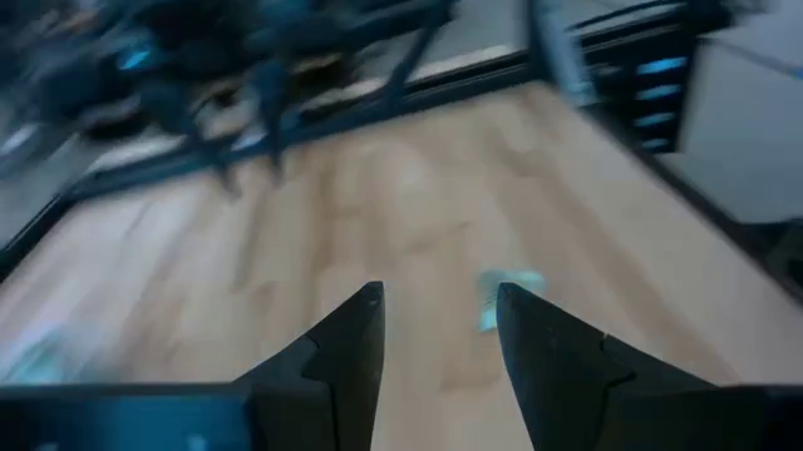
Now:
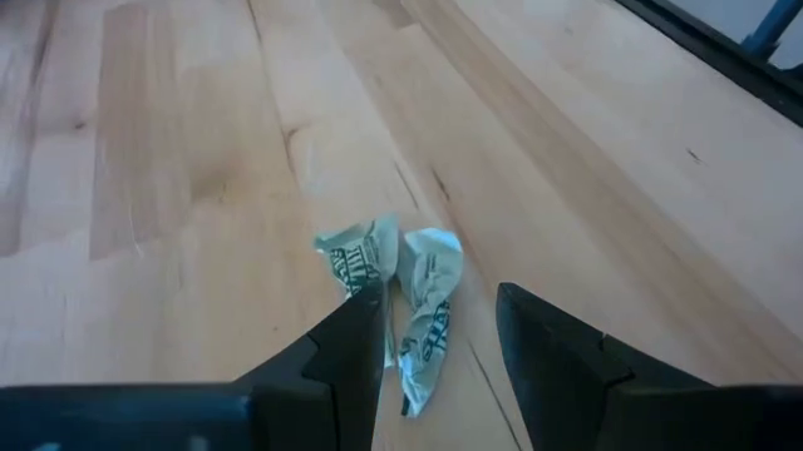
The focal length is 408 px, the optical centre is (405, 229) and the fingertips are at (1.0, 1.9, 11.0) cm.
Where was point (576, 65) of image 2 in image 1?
[617, 200]
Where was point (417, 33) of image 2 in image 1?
[532, 181]
